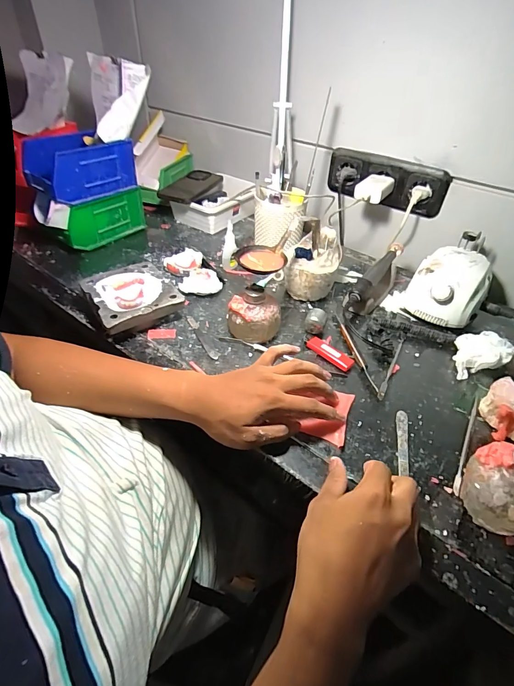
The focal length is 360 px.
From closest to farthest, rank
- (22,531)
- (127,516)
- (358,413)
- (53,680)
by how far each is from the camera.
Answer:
(53,680) < (22,531) < (127,516) < (358,413)

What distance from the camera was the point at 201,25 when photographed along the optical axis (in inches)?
29.15

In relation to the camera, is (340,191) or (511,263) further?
(340,191)

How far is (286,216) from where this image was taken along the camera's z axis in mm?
624

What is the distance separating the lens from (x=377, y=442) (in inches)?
16.22

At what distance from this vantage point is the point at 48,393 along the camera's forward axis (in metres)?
0.413

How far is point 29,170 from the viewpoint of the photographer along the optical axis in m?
0.601

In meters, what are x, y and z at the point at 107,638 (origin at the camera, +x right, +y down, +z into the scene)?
(-0.094, 0.187, 0.229)

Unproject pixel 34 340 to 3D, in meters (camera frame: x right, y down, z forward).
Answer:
(-0.270, -0.003, 0.440)

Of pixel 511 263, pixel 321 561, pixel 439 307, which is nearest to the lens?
pixel 321 561

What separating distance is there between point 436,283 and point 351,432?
0.922ft

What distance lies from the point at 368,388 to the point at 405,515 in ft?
0.657

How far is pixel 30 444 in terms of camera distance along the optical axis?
0.297 meters

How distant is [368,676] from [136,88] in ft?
3.103

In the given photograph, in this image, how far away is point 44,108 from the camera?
2.176 feet

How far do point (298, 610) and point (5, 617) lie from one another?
0.187 metres

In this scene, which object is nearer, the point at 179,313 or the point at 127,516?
the point at 127,516

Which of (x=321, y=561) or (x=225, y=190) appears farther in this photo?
(x=225, y=190)

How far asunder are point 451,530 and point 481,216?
1.659 ft

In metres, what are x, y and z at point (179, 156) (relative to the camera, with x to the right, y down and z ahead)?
(-0.186, -0.447, 0.869)

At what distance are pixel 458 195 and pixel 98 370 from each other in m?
0.619

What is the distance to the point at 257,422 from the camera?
0.380 m

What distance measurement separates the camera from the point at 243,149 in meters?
0.829
